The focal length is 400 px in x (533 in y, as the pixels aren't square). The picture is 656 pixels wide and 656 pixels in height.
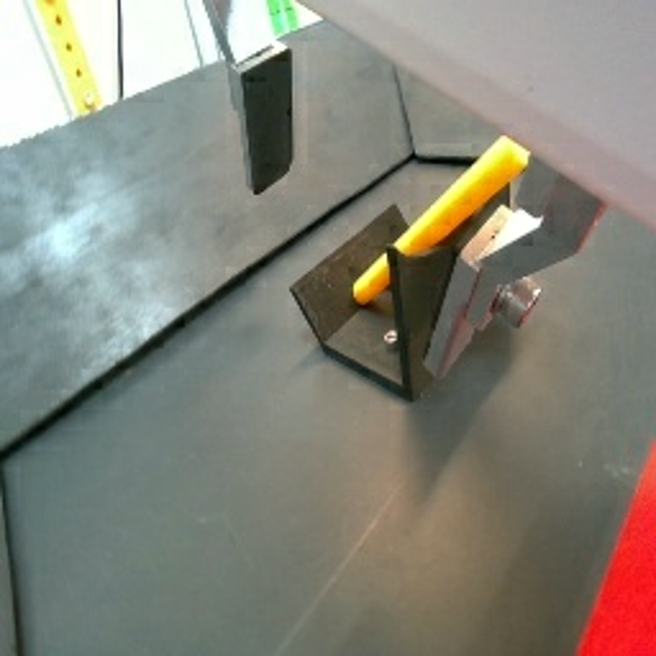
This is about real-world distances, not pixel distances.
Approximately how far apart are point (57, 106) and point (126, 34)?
111mm

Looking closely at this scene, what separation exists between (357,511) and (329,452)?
36mm

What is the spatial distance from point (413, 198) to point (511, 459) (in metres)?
0.299

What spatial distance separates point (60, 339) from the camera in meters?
0.332

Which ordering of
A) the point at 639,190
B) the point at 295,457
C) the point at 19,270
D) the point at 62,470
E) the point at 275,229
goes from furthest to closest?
the point at 275,229 → the point at 19,270 → the point at 62,470 → the point at 295,457 → the point at 639,190

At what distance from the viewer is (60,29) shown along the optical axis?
428 mm

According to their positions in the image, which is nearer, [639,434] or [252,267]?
[639,434]

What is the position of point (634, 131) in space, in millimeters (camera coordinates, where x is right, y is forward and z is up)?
(43, 55, 20)

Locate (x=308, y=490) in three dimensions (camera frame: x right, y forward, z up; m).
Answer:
(-0.006, 0.213, -0.064)

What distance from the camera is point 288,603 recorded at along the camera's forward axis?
0.175 meters

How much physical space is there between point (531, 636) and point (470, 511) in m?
0.045

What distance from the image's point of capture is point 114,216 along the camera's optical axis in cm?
38.0

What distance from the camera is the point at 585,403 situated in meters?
0.206

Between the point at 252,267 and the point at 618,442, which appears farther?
the point at 252,267

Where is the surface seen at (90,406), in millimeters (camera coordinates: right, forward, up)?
(-187, 324, -46)

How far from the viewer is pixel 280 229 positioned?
0.433m

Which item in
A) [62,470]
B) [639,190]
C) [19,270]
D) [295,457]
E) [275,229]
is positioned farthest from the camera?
[275,229]

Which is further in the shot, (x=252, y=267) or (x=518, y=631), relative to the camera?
(x=252, y=267)

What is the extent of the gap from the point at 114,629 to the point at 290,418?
122 mm

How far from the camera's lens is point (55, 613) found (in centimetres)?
20.1

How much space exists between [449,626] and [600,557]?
0.207 ft

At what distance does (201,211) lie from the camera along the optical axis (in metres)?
0.410

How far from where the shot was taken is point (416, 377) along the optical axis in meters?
0.234
